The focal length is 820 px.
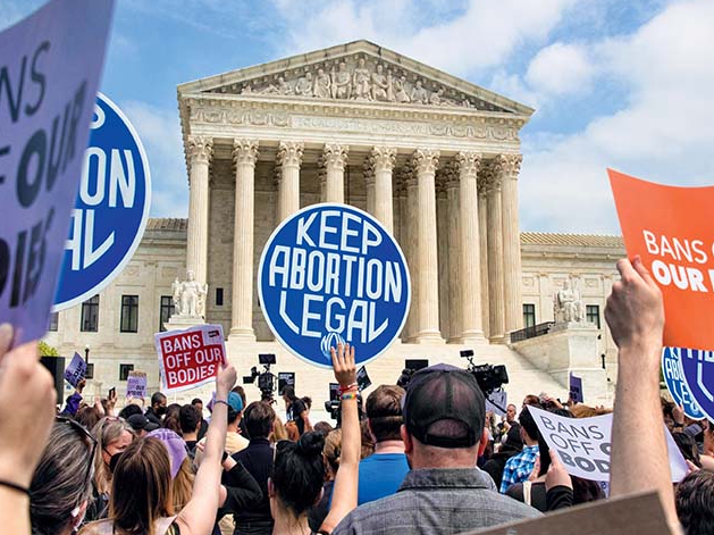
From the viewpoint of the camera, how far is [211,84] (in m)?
41.6

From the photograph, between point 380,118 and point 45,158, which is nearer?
point 45,158

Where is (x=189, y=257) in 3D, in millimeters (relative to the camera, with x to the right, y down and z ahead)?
(-8455, -520, 41273)

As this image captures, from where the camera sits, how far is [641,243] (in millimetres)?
3160

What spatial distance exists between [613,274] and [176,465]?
50777 mm

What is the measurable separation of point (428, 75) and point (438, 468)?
42.8m

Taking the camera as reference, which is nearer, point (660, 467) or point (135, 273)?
point (660, 467)

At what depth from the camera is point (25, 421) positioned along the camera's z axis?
1392 millimetres

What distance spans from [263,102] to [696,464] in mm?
37870

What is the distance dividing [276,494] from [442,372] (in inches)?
68.6

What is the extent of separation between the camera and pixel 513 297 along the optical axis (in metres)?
44.0

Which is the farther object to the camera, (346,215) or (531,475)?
(346,215)

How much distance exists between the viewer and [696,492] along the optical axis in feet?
9.30

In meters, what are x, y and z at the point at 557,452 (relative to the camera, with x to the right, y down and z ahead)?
(1.20, 1.11, 4.95)

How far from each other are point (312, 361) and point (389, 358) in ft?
109

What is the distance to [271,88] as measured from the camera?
4266cm

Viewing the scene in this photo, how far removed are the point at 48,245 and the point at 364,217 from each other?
5.24 m

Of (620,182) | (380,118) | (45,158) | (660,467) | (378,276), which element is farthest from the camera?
(380,118)

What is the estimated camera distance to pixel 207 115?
41.6m

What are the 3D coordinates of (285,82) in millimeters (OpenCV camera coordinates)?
(-3769, -9750, 42900)

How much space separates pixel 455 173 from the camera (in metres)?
45.8

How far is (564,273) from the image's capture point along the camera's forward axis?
5211 cm

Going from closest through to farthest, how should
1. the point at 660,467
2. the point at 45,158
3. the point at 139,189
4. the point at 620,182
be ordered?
the point at 45,158 → the point at 660,467 → the point at 620,182 → the point at 139,189
